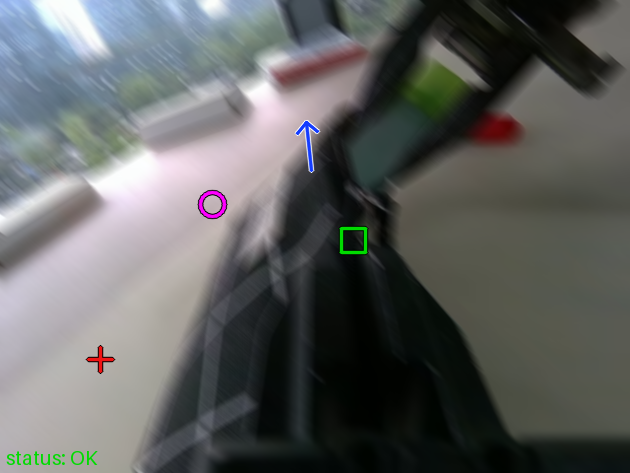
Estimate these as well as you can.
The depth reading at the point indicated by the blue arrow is 38.4cm.
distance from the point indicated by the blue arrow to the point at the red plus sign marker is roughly 27.4cm
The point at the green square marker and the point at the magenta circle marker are 23.2cm apart.
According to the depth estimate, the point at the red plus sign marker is 20.6cm from the camera.
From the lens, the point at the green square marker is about 10.9cm away.
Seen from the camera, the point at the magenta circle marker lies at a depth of 31.9cm.
